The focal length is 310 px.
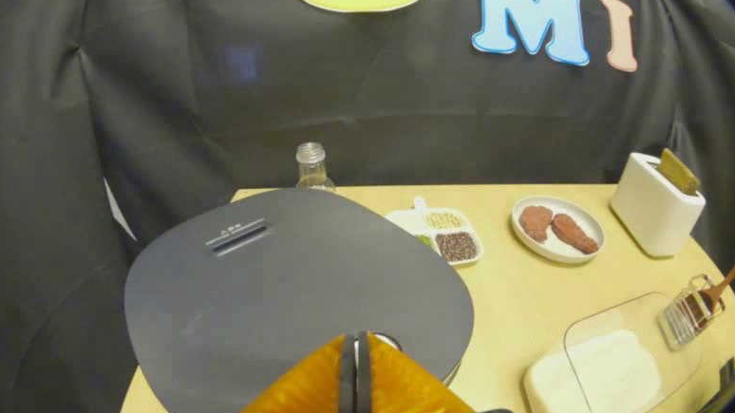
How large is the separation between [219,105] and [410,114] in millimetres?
481

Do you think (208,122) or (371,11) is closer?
(371,11)

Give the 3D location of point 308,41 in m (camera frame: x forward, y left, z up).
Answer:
(0.578, 0.129, 0.420)

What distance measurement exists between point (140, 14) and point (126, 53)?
0.410 ft

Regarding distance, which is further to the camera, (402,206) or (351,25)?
(402,206)

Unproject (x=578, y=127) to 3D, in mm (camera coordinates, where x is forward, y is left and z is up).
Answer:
(736, -649, 272)

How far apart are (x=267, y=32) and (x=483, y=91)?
0.550 meters

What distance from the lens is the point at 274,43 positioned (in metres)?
0.571

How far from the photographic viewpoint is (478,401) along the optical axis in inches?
11.49

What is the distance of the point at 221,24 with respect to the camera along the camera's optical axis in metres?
0.521

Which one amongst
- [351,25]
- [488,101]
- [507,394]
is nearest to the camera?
[507,394]

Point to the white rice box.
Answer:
[606,380]

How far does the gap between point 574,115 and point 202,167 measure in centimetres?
109.5

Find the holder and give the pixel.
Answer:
[687, 318]

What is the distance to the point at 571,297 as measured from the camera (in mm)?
420

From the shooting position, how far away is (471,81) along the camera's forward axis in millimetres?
670

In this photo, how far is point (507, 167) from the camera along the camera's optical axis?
0.848 metres

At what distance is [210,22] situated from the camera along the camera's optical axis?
0.513m

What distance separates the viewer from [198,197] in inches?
31.95
